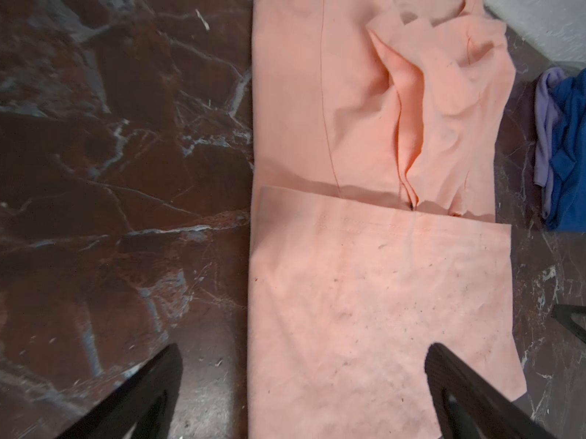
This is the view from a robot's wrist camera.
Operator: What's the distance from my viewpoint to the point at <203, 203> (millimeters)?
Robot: 159
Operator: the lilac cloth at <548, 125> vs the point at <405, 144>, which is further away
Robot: lilac cloth at <548, 125>
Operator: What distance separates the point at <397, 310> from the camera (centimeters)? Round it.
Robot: 22
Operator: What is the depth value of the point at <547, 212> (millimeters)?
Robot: 356
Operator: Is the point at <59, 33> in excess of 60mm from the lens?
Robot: Yes
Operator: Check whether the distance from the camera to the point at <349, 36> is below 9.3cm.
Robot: No
